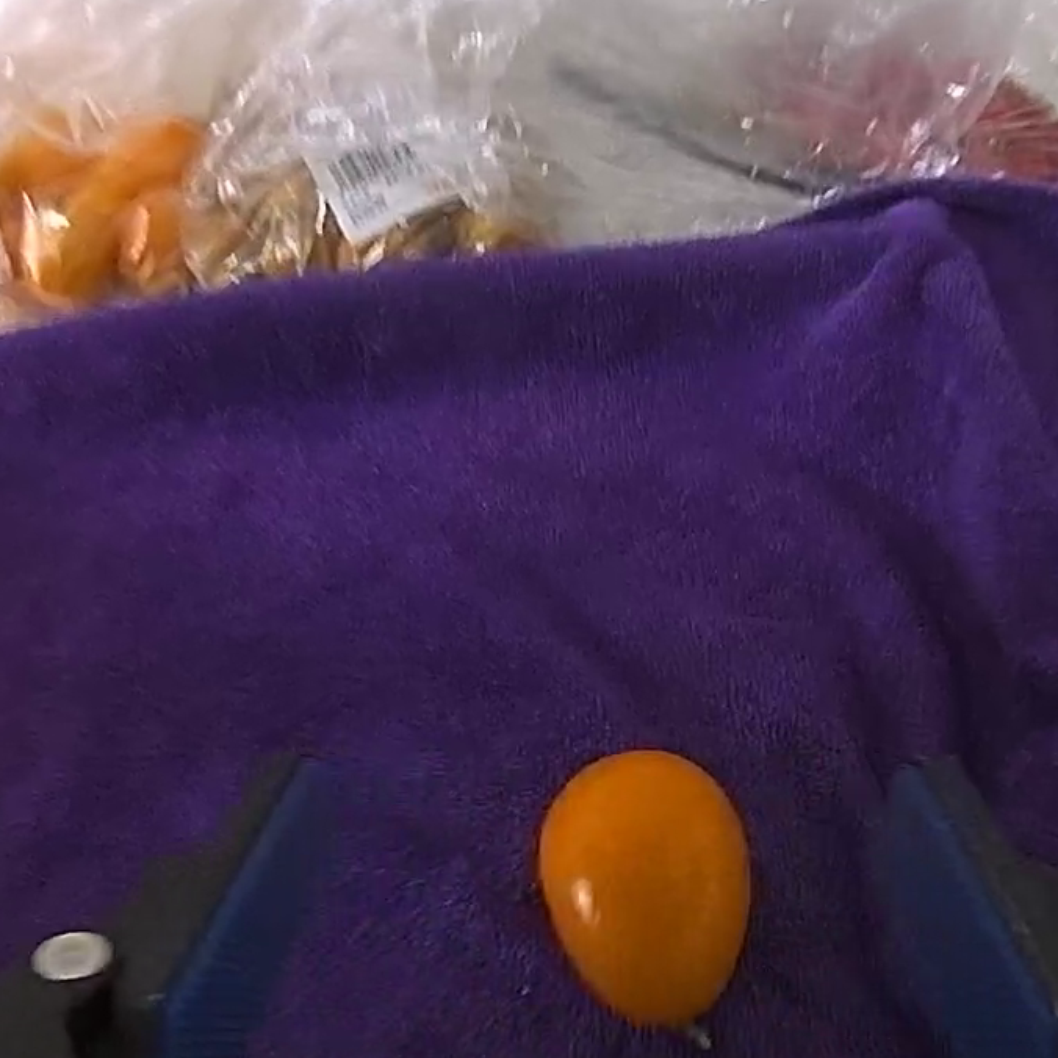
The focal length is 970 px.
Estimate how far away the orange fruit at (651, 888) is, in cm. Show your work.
Real size ≈ 3.1 cm
Edges: (540, 888), (750, 888)
Apparent size = 750 − 540 = 210 px
Depth = focal length × real size ÷ apparent size = 970 × 3.1 ÷ 210 = 14.3 cm
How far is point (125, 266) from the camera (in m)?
0.262
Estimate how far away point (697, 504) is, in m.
0.208
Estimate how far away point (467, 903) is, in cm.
15.2
